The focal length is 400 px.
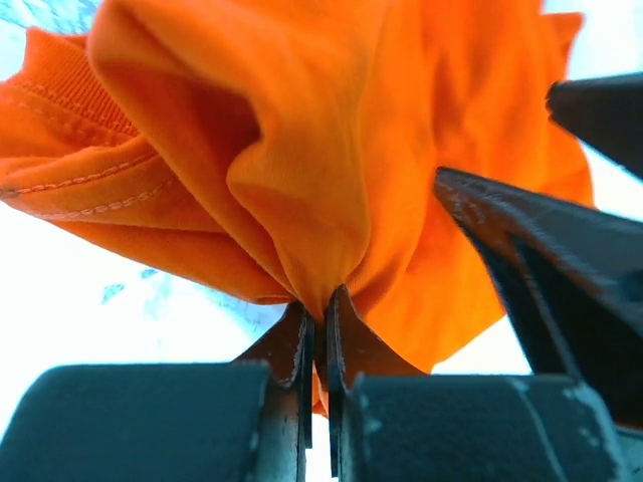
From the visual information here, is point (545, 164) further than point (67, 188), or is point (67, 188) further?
point (545, 164)

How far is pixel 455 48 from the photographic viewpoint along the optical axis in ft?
0.585

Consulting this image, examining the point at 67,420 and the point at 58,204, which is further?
the point at 58,204

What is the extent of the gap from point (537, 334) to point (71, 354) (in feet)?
0.713

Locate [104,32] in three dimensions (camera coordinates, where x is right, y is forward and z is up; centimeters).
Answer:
(-5.9, 10.3, 5.5)

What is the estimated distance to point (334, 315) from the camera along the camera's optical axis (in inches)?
4.35

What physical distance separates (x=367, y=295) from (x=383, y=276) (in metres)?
0.011

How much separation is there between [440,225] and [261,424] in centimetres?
17.1

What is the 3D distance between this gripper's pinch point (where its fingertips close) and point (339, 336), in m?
0.055

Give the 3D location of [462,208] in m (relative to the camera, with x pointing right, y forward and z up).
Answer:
(0.041, 0.120, 0.010)

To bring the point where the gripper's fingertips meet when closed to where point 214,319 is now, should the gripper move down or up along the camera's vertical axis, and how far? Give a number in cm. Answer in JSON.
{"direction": "down", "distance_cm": 2.4}

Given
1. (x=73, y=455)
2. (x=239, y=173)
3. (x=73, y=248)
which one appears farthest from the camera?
(x=73, y=248)

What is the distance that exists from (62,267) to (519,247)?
7.81 inches

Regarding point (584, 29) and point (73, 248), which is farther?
point (584, 29)

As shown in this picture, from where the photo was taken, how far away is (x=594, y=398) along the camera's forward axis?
3.3 centimetres

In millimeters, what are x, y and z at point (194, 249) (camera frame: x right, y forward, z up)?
(-46, 136, -2)

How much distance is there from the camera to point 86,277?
19.3 cm

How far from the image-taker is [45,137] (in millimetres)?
133

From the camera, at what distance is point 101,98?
13.5cm

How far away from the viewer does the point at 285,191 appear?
120 mm

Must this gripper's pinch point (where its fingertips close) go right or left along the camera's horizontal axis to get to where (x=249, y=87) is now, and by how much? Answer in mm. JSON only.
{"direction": "left", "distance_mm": 21}

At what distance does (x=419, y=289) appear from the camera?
19.8 cm

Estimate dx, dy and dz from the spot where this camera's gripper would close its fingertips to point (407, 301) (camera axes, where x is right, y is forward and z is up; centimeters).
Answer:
(4.1, 4.7, -1.1)

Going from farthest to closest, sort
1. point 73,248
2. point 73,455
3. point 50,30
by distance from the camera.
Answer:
point 73,248
point 50,30
point 73,455

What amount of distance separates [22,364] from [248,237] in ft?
0.536

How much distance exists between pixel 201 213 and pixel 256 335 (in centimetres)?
11.5

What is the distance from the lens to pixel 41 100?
0.132m
